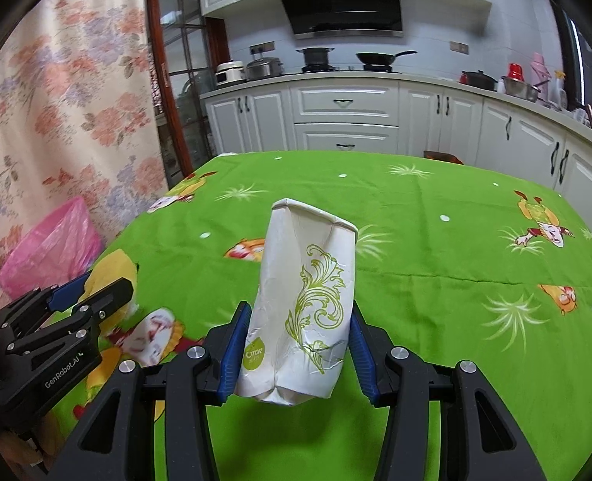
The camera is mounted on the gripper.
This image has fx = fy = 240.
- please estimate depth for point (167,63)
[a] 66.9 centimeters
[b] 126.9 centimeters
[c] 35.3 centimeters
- b
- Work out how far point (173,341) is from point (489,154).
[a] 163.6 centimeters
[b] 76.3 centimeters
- a
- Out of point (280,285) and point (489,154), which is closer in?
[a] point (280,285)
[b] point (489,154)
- a
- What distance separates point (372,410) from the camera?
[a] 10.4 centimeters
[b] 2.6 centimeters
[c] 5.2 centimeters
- a
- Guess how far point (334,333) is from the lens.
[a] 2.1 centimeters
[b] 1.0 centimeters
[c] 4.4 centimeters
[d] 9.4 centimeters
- d
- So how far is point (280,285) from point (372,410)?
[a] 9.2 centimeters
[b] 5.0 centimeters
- a
